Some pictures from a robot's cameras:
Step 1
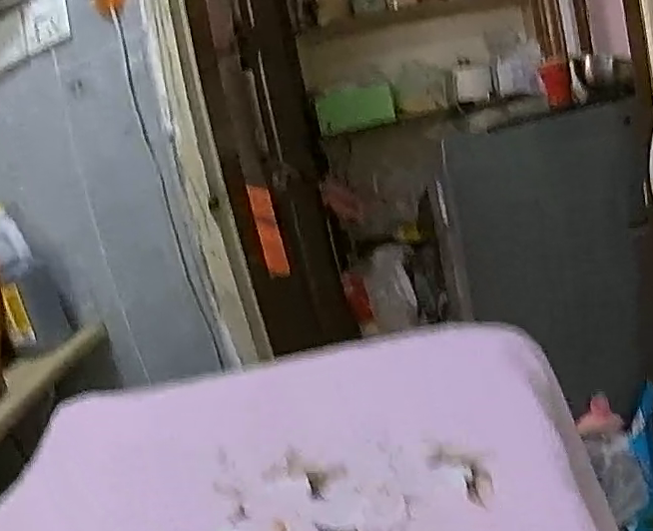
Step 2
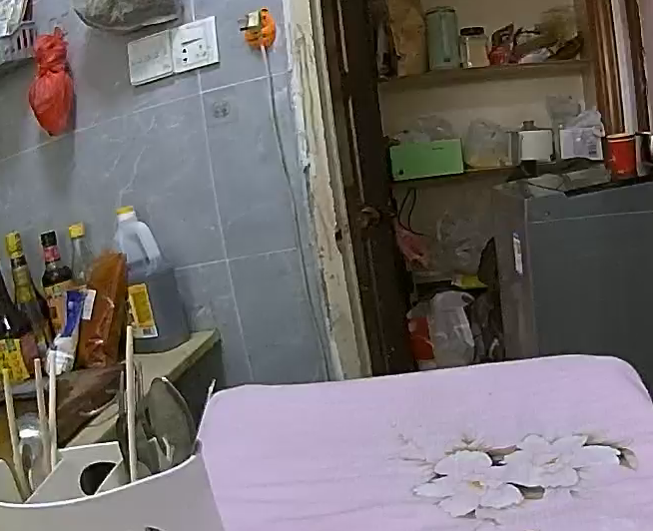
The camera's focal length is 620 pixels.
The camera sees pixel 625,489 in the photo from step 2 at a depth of 15.6in.
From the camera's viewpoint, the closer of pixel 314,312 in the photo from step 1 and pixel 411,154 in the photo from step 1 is pixel 314,312 in the photo from step 1.
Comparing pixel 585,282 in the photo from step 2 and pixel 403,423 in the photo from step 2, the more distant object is pixel 585,282 in the photo from step 2.
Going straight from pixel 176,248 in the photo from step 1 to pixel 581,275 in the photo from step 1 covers 32.0in.
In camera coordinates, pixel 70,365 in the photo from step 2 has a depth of 39.1in.
